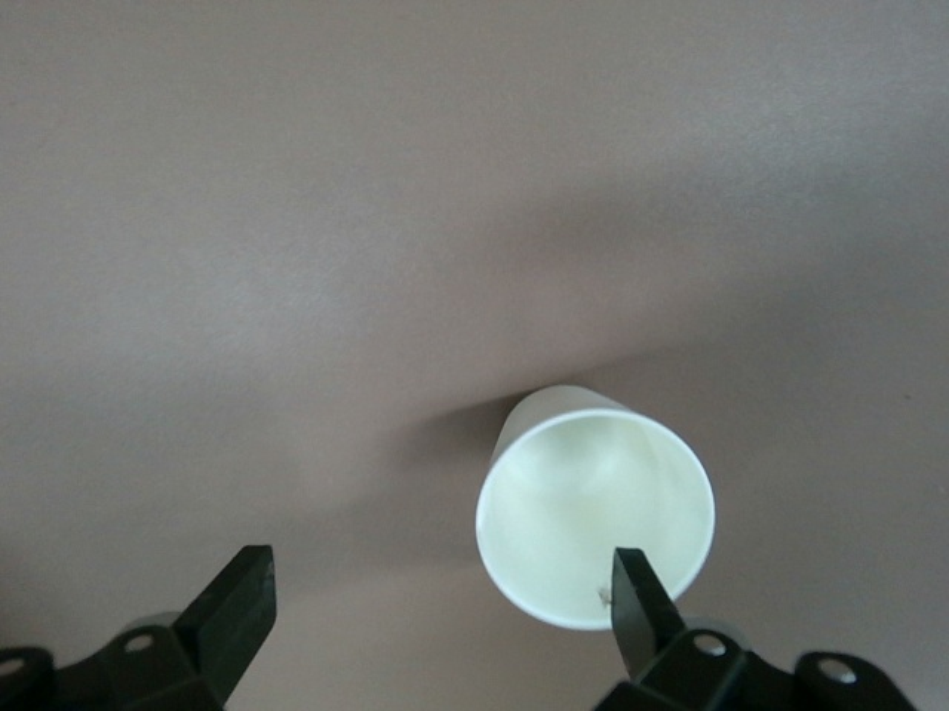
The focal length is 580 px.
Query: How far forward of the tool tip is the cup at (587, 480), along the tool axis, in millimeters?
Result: 105 mm or so.
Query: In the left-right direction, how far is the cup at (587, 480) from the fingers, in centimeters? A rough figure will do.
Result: Looks like 6 cm to the right.
